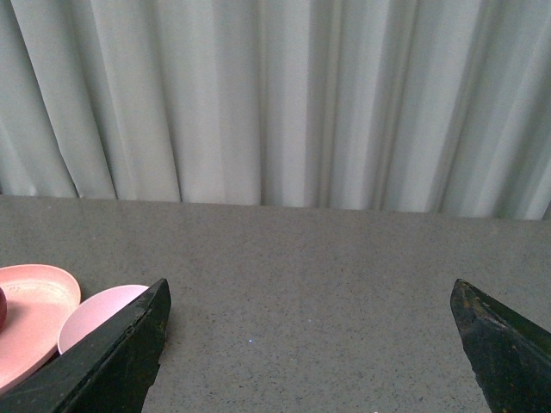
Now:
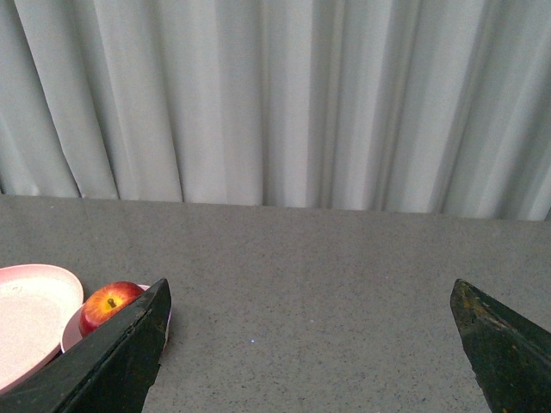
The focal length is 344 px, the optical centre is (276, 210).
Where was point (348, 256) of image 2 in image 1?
[346, 256]
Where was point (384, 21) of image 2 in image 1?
[381, 20]
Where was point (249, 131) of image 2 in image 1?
[246, 130]
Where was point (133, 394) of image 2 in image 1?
on the gripper
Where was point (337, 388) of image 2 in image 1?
[335, 387]
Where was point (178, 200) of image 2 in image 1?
[176, 200]
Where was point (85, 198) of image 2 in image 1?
[83, 198]
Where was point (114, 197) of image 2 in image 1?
[111, 197]
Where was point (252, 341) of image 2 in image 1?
[250, 340]
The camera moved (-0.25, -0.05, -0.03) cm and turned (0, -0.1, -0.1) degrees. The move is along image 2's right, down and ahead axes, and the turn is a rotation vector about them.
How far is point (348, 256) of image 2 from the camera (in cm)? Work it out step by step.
In image 1: (346, 256)
Lens distortion: small
With the camera's turn undone = (346, 256) rotated by (0, 0.1, 0.1) degrees = (347, 256)
Disparity in x = 347 - 348 = -1 px, too small to triangulate
Estimated depth: about 58.2 cm
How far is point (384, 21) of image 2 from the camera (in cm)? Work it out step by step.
In image 1: (381, 20)
Lens distortion: small
With the camera's turn undone = (381, 20) rotated by (0, 0.1, 0.1) degrees = (382, 20)
Disparity in x = 382 - 384 = -2 px, too small to triangulate
Estimated depth: about 55.4 cm
